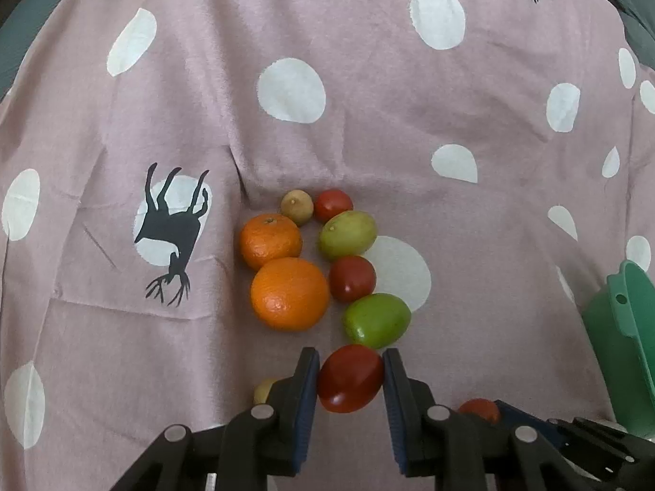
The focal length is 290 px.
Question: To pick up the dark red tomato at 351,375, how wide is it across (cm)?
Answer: Somewhere near 2.3 cm.

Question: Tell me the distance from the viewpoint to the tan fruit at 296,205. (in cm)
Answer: 20.1 cm, roughly.

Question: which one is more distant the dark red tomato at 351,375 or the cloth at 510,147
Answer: I'd go with the cloth.

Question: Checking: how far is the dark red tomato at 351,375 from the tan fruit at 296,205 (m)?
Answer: About 0.138 m.

